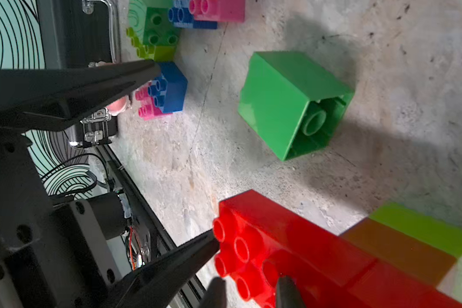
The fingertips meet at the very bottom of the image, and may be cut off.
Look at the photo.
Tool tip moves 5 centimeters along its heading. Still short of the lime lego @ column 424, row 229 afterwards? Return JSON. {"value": false}
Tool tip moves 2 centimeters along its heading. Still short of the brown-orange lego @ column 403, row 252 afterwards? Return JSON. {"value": false}
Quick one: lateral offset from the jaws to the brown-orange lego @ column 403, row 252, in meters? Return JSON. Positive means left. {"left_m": -0.051}
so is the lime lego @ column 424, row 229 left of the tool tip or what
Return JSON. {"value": false}
